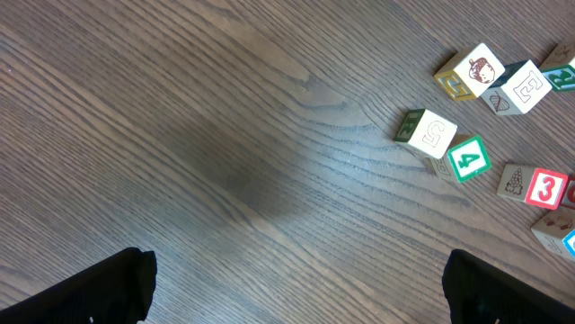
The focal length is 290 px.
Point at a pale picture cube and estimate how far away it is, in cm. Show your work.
Location: (517, 90)
Edges: (502, 75), (533, 107)
Span in the image = √((533 - 502)² + (107 - 75)²) = 45 px
Real span ≈ 3.4 cm
Distance from the camera = focal length · real span / span in the image = 290 · 3.4 / 45 = 21.9 cm
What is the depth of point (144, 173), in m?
0.25
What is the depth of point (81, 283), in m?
0.07
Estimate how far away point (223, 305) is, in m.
0.26
